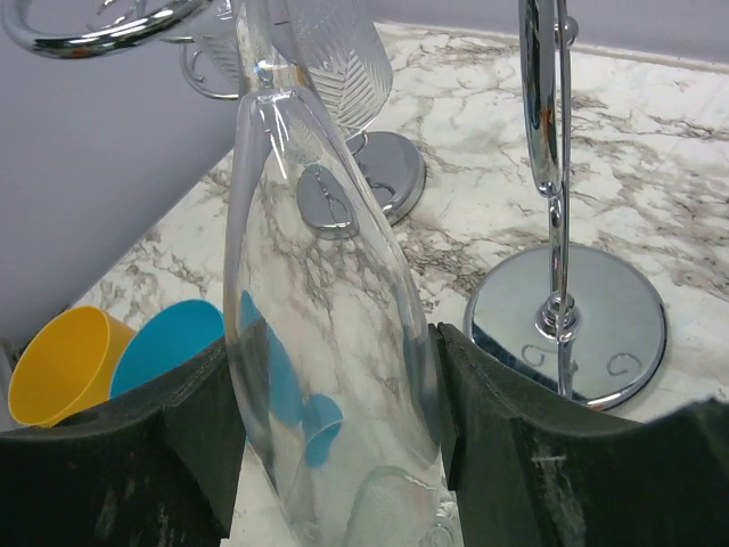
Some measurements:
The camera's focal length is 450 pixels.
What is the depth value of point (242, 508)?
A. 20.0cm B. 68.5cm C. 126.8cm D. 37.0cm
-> D
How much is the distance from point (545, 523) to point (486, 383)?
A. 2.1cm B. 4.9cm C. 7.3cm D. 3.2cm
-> D
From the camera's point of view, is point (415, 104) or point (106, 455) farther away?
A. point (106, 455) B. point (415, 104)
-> B
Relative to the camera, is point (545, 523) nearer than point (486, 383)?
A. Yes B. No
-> A
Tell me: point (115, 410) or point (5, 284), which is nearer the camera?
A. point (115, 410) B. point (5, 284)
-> A
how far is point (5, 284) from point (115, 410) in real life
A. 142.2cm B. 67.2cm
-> B
